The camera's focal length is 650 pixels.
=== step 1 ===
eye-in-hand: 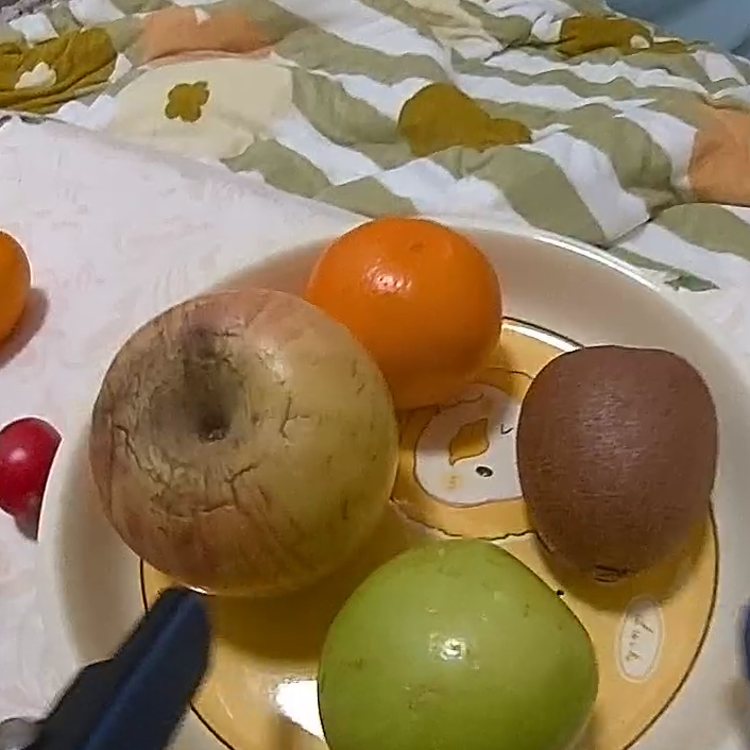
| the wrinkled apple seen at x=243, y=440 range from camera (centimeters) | 12.2 |
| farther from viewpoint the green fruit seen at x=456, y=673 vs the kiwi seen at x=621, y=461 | kiwi |
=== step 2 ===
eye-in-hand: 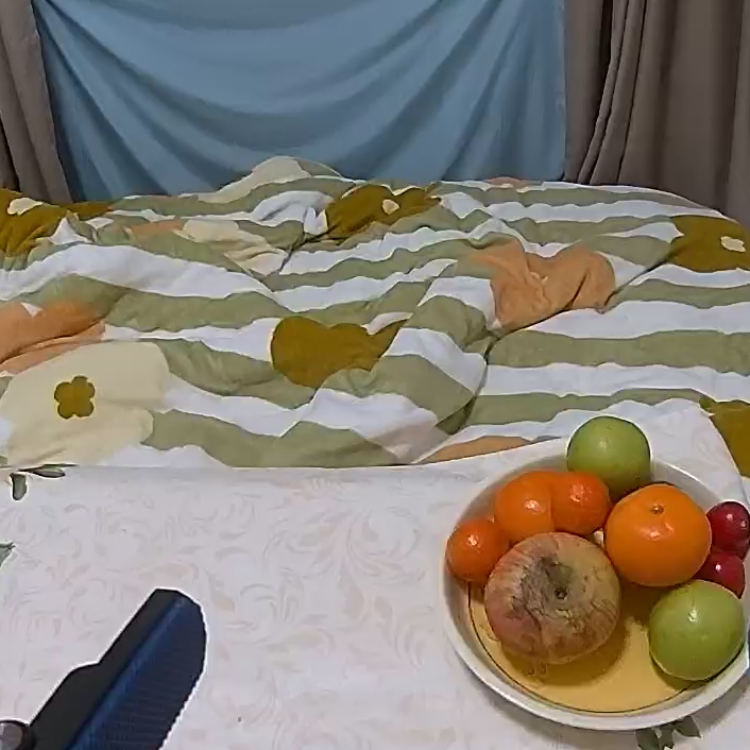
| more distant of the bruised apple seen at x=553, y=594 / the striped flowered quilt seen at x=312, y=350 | striped flowered quilt |
